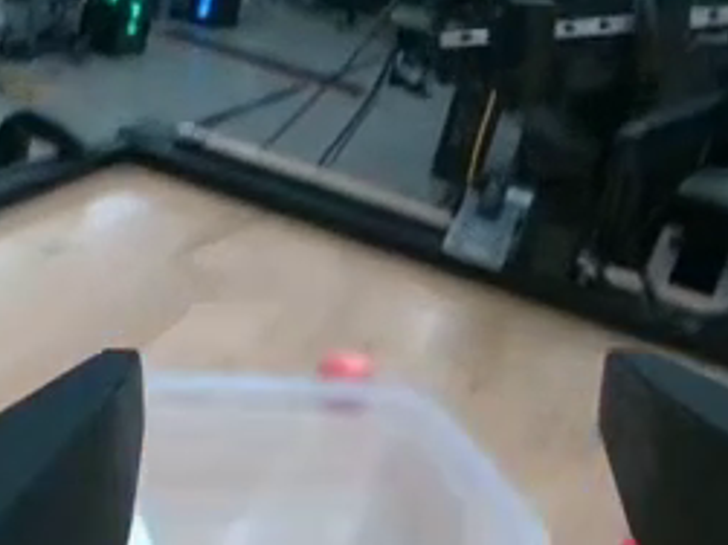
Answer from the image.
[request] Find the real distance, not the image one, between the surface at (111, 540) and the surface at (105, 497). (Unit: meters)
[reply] Approximately 0.005 m.
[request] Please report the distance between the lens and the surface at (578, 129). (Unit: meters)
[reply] About 0.712 m.
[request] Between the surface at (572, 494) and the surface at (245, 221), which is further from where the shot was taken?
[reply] The surface at (245, 221) lies farther out.
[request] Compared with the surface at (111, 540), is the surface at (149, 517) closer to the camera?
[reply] no
